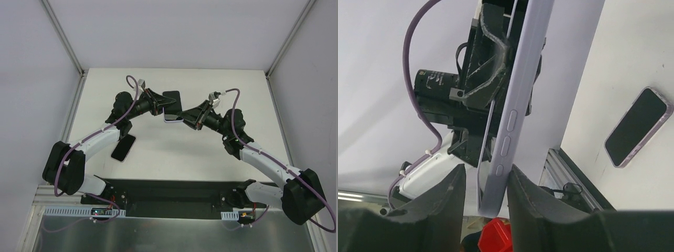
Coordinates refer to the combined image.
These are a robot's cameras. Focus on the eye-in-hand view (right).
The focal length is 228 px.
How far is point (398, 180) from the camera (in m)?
0.44
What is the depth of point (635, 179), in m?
0.40
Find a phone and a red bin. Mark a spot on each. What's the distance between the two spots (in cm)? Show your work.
Phone: at (638, 126), depth ~ 40.1 cm
Red bin: at (496, 245), depth ~ 89.7 cm
Gap in the image plane ~ 50.0 cm
Depth gap = 89.7 - 40.1 = 49.6 cm
Straight-line distance = sqrt(gap in the image plane**2 + depth gap**2) = sqrt(50.0**2 + 49.6**2) = 70.4 cm
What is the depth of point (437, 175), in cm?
39.4
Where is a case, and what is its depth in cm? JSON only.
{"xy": [520, 91], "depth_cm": 11.1}
